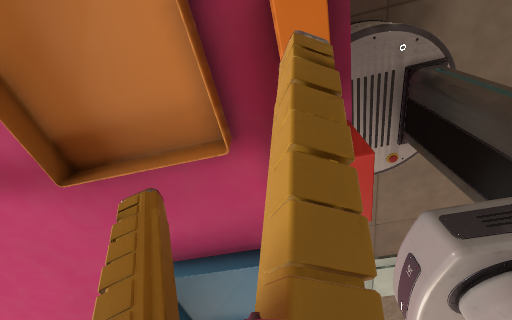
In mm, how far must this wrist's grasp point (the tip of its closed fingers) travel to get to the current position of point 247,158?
227

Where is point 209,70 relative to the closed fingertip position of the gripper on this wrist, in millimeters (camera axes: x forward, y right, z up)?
(148, -55, 118)

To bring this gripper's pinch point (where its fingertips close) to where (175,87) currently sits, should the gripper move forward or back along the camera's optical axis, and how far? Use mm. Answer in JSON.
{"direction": "forward", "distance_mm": 164}

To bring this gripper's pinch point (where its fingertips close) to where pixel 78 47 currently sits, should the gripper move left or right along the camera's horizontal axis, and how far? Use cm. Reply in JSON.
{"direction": "left", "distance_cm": 20.7}

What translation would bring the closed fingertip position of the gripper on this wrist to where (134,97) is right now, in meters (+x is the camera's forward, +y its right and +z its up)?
(0.171, -0.158, 0.091)

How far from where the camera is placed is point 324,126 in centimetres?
6.1

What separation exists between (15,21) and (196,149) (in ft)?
0.79

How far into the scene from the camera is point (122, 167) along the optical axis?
1.150 ft

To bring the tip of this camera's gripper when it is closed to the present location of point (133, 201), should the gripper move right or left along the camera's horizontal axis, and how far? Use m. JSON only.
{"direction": "left", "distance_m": 0.067}

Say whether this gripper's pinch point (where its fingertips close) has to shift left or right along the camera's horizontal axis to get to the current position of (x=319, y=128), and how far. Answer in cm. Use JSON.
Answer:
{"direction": "right", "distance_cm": 1.7}

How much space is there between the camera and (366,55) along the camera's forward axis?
74.6 centimetres

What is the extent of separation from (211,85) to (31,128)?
0.844 feet

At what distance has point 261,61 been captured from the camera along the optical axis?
0.29m

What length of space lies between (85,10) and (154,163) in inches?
7.46

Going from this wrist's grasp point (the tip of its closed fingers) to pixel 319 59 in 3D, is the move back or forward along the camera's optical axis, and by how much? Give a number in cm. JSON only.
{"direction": "back", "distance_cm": 5.8}

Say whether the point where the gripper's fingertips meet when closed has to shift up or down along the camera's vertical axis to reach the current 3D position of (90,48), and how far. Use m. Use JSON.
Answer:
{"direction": "up", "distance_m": 0.140}

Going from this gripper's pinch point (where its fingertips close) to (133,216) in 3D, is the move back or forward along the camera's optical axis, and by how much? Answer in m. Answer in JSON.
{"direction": "back", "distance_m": 0.020}

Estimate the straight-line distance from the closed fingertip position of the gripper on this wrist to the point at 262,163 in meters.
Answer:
0.23

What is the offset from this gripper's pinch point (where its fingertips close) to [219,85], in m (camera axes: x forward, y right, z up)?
(0.166, -0.046, 0.105)

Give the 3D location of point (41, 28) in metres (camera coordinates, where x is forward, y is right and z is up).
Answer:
(0.269, -0.242, 0.148)
